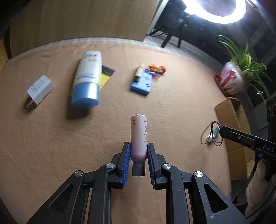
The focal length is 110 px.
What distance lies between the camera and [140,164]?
106 millimetres

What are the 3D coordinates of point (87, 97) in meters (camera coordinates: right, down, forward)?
(-0.071, -0.028, 0.134)

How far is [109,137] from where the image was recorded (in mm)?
149

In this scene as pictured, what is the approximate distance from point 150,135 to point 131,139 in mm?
59

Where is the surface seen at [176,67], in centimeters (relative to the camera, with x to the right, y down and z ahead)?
(12.0, -15.8, 29.7)

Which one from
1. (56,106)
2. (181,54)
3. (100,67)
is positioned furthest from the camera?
(181,54)

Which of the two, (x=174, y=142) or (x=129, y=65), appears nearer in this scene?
(x=174, y=142)

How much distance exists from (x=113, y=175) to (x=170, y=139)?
0.132 metres

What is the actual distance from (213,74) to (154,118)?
1.648 ft

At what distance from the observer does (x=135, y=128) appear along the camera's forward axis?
0.121 m

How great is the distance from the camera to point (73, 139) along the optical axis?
130 mm

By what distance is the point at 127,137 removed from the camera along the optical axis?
0.518ft

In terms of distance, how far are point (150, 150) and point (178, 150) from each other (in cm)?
9.7

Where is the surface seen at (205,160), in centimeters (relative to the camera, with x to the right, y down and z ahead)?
(15.0, 9.6, 18.7)

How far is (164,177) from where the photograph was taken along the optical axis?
2.82 inches

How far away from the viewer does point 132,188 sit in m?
0.127

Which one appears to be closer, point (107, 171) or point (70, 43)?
point (107, 171)

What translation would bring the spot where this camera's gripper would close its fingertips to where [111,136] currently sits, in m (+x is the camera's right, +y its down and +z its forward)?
(-0.039, -0.007, 0.021)

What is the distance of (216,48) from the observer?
1.681ft

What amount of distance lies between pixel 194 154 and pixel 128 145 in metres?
0.148

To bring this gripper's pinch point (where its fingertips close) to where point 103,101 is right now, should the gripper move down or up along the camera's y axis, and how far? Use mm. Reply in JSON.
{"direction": "up", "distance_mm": 62}

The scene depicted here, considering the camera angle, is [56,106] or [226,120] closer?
[56,106]

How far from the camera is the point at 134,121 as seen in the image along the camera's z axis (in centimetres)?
12.5

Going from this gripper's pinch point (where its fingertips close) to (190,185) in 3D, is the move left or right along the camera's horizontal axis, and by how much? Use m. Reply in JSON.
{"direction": "right", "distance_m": 0.041}

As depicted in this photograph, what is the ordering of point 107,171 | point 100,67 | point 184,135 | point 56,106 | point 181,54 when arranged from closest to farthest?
point 107,171 → point 56,106 → point 100,67 → point 184,135 → point 181,54

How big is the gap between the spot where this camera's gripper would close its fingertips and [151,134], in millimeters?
47

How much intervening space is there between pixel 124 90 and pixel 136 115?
0.281 feet
